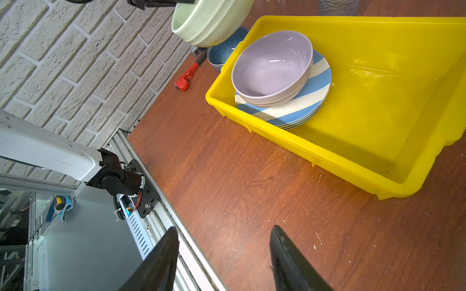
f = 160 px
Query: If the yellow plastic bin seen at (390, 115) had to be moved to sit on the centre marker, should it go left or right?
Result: left
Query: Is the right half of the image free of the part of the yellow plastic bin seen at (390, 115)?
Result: no
